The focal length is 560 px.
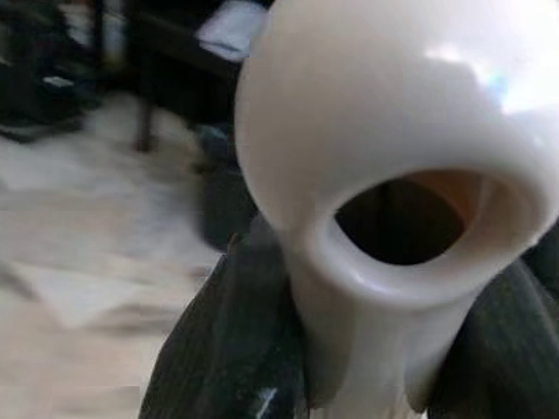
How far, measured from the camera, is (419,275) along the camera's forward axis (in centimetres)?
5.7

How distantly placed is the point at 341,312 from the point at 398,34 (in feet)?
0.096

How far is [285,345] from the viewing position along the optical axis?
0.064 meters

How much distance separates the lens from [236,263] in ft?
0.237

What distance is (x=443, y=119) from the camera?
0.050 metres

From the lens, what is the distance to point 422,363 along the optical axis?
67 millimetres

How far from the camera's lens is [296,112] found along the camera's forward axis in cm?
5.4

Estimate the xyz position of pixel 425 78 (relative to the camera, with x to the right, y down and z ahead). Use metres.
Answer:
(0.013, -0.012, 0.049)

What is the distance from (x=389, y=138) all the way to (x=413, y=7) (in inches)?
0.47

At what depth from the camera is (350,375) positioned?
69 mm

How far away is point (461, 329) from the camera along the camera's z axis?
0.070m

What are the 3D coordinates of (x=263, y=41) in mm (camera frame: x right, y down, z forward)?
(-2, -18, 58)

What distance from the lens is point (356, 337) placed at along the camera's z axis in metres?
0.062

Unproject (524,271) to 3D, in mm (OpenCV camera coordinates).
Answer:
(32, 8, 71)

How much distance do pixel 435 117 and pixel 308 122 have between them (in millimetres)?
12
